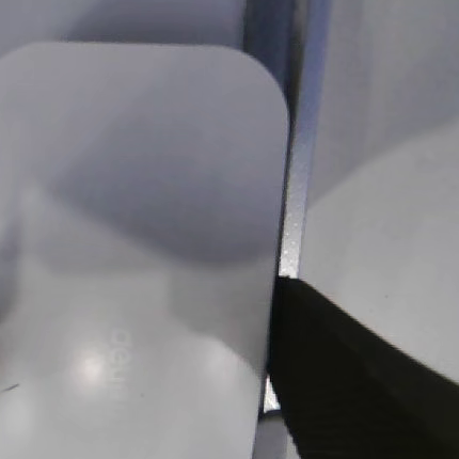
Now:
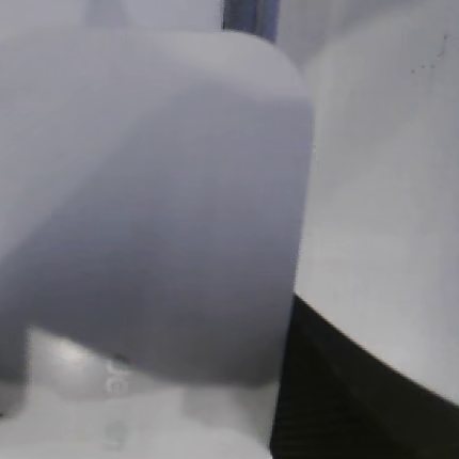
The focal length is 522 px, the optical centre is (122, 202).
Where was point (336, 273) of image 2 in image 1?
hidden
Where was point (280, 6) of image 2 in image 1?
[320, 47]
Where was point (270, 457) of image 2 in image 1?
moved
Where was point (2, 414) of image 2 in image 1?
moved
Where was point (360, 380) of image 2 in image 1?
on the gripper
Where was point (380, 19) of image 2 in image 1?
out of view
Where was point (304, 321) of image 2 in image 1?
on the gripper
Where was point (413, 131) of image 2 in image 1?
out of view
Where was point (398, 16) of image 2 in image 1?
out of view
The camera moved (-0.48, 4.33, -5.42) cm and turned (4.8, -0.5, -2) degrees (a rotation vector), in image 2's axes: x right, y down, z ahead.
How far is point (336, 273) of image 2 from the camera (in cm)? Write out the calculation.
In image 1: hidden, so can't triangulate
Depth ≈ 21.0 cm
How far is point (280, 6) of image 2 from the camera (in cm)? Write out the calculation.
In image 1: (320, 47)
Lens distortion: small
With the camera's turn undone = (320, 47) rotated by (-4.8, 0.5, 2) degrees = (326, 100)
Parallax in y = 100 - 6 = 94 px
Pixels from centre = 100 - 202 = -102 px
Depth = (focal length × move down - pixels from centre × move ahead) / parallax = (522 × 4.33 - (-102) × (-5.42)) / 94 = (2260.26 - 552.84) / 94 = 1707.42 / 94 = 18.2 cm
